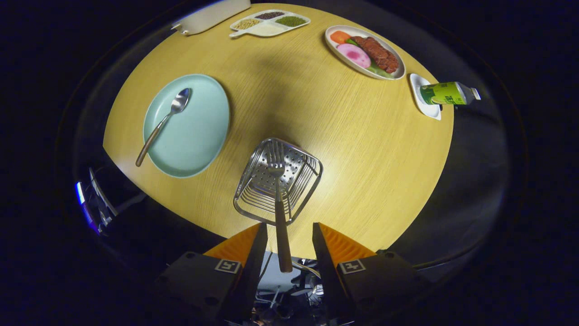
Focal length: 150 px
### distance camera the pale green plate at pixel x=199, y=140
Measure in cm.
21.5

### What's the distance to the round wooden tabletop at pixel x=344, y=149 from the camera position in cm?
24.4

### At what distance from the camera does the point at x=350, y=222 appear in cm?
28.6

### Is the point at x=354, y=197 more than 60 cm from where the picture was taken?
No

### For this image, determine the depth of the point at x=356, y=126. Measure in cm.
23.5

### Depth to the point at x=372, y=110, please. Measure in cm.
22.9

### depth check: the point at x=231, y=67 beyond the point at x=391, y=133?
No

